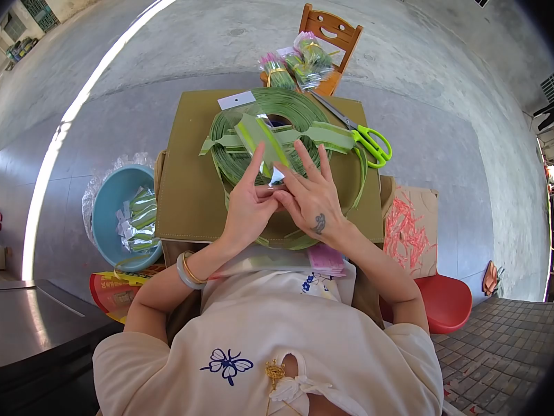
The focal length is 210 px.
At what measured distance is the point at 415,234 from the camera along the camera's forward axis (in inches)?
24.08

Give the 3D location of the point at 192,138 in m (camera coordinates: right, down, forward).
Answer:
(-0.174, -0.145, 0.403)

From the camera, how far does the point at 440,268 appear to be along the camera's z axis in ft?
2.951

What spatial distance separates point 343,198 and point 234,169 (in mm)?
212

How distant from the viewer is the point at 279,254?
39.8 centimetres

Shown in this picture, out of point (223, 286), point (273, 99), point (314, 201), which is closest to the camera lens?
point (314, 201)

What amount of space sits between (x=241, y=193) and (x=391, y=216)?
1.721 ft

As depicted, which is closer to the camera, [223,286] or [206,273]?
[206,273]

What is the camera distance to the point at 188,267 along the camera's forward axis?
28.0cm

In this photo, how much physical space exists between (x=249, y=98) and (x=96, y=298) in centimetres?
73.3

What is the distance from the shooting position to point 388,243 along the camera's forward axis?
1.950 ft

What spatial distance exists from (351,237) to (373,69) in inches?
56.90

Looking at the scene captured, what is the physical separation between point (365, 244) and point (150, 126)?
1.183m

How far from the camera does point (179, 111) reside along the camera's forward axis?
1.374ft

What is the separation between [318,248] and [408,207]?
42.5 cm

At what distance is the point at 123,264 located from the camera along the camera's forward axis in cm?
54.5

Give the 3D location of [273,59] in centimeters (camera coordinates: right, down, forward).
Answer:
(-0.5, -54.7, 64.6)

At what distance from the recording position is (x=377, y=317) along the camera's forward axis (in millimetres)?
345

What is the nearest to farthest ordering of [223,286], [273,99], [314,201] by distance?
[314,201], [223,286], [273,99]

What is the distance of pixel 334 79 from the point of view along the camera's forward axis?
743 mm

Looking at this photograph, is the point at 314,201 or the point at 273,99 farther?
the point at 273,99

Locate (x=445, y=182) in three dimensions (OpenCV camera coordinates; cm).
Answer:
(107.1, -15.7, 102.1)

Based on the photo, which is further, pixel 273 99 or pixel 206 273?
pixel 273 99
